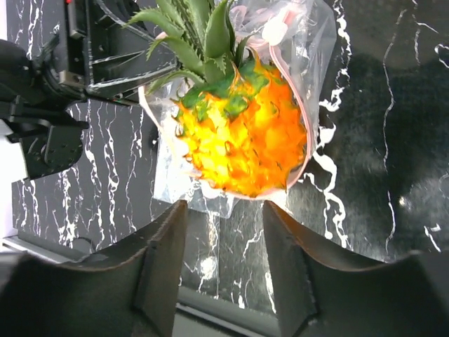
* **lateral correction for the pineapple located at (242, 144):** Right
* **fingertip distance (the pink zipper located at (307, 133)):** 10 cm
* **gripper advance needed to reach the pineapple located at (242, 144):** 6 cm
